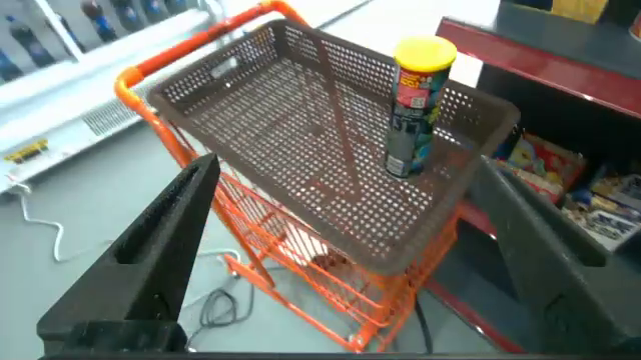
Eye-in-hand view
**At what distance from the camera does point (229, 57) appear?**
Point (229, 57) has a depth from the camera of 641 millimetres.

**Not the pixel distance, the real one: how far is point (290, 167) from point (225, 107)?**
The real-world distance between point (290, 167) and point (225, 107) is approximately 198 millimetres.

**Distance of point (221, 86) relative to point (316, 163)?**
The segment joining point (316, 163) and point (221, 86) has a length of 269 millimetres.

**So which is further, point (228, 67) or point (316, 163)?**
Between point (228, 67) and point (316, 163), the one lying at greater depth is point (228, 67).

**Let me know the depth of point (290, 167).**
The camera sees point (290, 167) at a depth of 556 millimetres.

